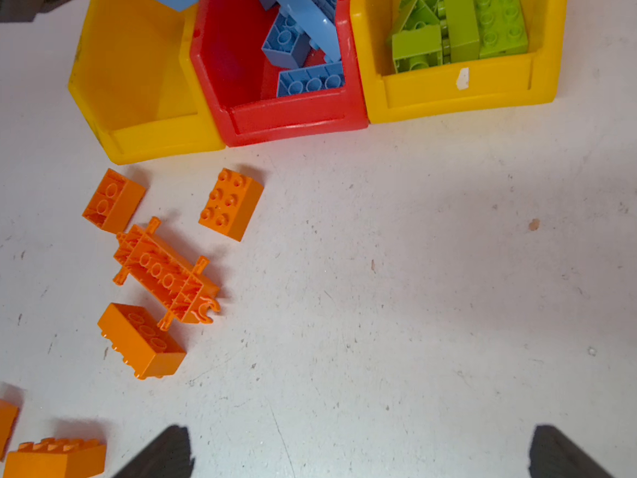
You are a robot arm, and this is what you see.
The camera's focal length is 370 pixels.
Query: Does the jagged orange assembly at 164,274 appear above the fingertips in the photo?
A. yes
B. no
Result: A
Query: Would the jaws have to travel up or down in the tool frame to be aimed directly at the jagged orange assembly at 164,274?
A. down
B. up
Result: A
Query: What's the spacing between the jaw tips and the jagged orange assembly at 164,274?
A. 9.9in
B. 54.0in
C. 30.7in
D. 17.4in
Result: A
